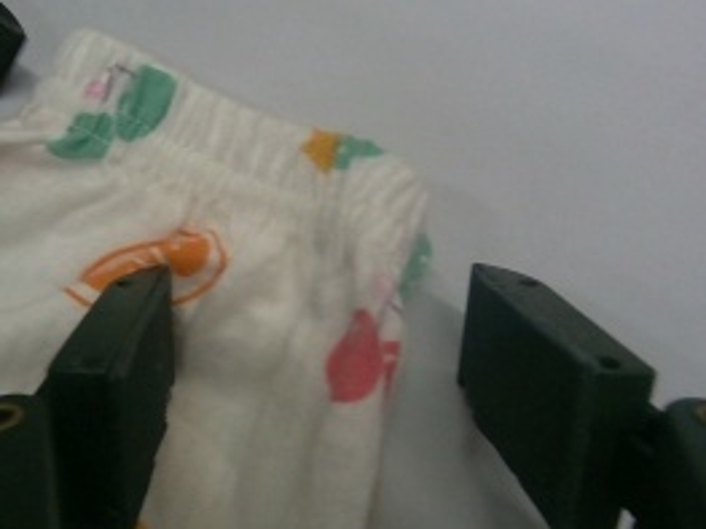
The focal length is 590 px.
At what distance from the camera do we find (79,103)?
10.9 centimetres

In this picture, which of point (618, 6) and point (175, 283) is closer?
point (175, 283)

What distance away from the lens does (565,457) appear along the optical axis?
71mm

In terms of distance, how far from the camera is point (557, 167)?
131 mm

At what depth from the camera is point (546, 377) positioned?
7.5cm

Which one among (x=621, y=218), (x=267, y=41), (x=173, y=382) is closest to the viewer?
(x=173, y=382)

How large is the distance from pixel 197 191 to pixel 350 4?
0.081 meters

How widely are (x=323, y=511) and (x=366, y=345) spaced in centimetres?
2.3

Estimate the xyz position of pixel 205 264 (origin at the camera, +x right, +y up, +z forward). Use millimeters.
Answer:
(-24, 0, 90)

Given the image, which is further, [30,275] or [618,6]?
[618,6]

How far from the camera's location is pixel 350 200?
0.304 feet

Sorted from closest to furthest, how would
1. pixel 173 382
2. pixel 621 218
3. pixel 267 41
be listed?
pixel 173 382
pixel 621 218
pixel 267 41

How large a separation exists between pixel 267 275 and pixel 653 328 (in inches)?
2.89

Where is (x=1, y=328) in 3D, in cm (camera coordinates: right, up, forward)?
(-5.4, -1.0, 8.3)

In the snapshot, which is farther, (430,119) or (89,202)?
(430,119)

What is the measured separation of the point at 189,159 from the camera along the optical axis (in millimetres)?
100

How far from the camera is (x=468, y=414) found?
0.355 ft

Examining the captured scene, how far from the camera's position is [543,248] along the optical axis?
0.123 metres

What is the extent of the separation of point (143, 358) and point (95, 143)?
5.1 centimetres

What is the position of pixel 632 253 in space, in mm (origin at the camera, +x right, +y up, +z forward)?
(53, 2, 123)

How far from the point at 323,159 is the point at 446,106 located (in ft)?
0.170

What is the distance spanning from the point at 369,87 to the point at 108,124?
0.063 metres

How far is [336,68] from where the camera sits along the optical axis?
0.142 metres
